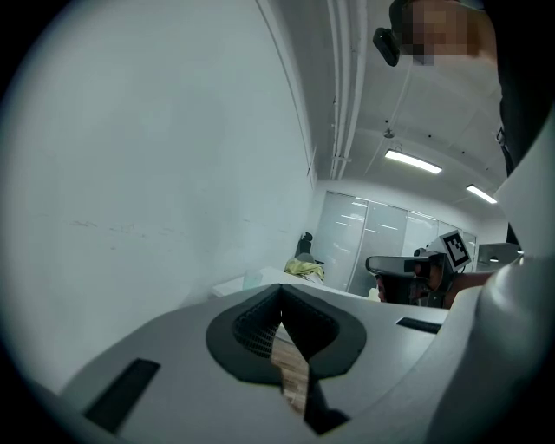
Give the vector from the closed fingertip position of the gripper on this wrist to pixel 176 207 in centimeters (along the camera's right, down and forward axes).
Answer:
(-33.0, -9.8, 24.3)

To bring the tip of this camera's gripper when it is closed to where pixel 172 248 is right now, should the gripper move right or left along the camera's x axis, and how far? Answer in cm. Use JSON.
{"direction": "left", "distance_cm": 36.1}

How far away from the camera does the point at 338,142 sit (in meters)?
1.907

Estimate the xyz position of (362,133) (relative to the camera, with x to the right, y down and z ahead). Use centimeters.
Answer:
(179.8, -188.8, 218.2)

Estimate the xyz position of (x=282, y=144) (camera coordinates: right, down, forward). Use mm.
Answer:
(31, -605, 935)

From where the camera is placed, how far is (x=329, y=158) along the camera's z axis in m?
3.232

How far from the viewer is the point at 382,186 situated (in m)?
2.803

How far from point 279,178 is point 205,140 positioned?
0.728 metres

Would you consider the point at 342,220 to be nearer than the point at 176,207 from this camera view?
No

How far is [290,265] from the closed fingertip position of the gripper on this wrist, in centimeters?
211.5

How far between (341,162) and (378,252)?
7.527ft

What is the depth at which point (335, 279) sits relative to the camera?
288.1 cm

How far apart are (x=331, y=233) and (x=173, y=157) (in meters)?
3.242

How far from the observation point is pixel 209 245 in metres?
0.525

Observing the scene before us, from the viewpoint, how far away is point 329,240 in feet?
10.051

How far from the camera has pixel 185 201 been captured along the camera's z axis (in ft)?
1.237

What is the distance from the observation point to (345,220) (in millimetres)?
3015

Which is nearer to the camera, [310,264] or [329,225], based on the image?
[310,264]

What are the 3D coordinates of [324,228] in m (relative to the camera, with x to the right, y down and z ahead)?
(1.150, 0.169, 3.132)

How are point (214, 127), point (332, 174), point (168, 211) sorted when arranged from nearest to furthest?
point (168, 211) < point (214, 127) < point (332, 174)

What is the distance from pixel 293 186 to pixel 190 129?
1256 mm

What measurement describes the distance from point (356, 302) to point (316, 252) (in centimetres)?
324.9

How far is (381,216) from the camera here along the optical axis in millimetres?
2764

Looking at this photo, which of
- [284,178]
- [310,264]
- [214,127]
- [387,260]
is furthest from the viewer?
[310,264]

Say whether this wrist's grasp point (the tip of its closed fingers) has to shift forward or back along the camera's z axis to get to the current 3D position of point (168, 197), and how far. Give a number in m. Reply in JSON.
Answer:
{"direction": "forward", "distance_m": 0.210}

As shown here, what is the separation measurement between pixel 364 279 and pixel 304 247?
1715mm

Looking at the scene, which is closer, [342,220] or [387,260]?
[387,260]
